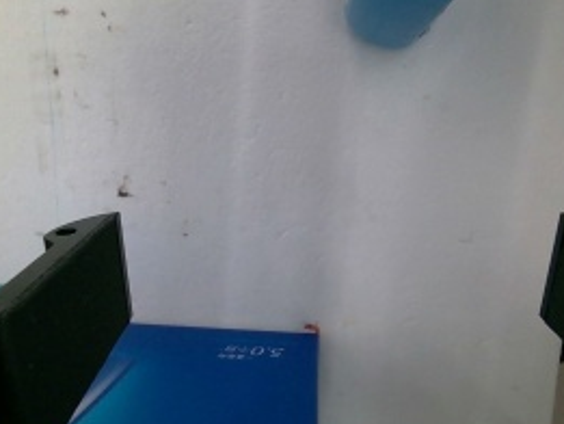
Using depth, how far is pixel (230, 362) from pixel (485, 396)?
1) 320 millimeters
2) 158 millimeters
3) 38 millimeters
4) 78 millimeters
2) 158 millimeters
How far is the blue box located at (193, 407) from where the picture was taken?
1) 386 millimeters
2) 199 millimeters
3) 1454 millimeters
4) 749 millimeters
2) 199 millimeters
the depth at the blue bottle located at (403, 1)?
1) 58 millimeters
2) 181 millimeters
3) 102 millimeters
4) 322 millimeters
2) 181 millimeters
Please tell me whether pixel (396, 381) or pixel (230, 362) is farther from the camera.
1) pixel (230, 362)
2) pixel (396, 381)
2) pixel (396, 381)
